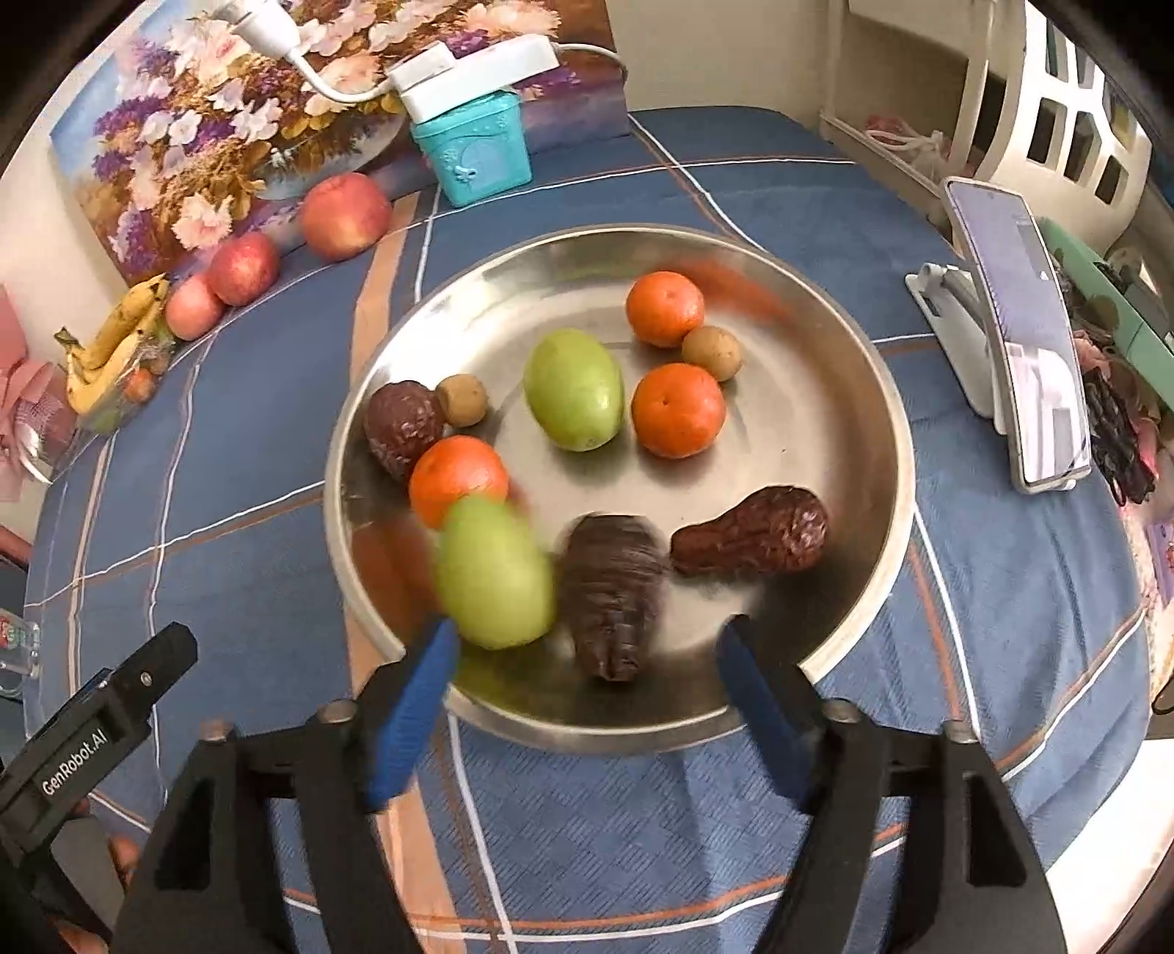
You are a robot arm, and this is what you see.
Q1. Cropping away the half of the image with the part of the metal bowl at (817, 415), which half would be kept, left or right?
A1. left

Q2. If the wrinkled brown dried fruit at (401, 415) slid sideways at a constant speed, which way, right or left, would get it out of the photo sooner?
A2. left

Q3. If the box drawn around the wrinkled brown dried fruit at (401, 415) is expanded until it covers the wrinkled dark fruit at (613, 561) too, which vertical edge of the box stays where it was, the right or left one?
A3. left

